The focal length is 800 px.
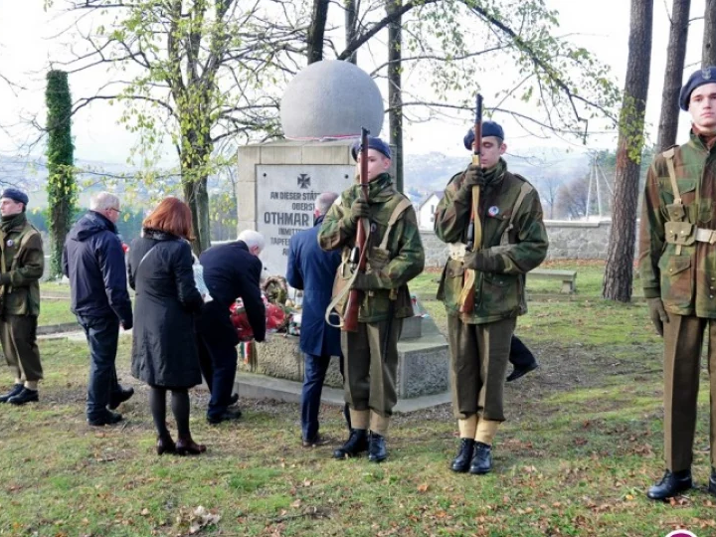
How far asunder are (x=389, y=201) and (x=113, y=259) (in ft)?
7.95

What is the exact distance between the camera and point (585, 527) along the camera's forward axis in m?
4.19

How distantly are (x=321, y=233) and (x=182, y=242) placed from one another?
37.8 inches

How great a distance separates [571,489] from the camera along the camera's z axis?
4.73m

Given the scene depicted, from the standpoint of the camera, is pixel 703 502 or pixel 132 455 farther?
pixel 132 455

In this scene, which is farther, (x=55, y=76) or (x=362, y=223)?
(x=55, y=76)

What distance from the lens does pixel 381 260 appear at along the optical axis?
520 centimetres

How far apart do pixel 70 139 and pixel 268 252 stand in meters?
17.3

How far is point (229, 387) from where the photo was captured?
6.69 meters

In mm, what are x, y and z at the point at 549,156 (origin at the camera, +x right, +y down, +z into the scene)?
(3295, -1928, 13857)

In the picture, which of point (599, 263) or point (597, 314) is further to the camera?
point (599, 263)

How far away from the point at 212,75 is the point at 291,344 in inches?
284

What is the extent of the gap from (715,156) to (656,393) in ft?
11.7

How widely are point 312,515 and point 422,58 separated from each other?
10924mm

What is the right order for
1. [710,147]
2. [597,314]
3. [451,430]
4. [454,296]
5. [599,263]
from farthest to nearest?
[599,263]
[597,314]
[451,430]
[454,296]
[710,147]

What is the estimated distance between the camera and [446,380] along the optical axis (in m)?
7.17

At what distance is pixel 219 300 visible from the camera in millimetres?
6404

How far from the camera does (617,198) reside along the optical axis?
1363 cm

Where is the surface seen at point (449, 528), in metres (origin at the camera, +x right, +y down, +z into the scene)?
(0.48, 1.36, 4.20)

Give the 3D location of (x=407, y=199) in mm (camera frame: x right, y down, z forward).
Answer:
(323, -455, 5267)

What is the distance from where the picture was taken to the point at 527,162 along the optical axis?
13.6 meters

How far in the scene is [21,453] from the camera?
5759 millimetres

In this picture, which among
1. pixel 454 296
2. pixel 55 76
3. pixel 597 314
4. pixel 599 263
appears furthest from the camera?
pixel 599 263
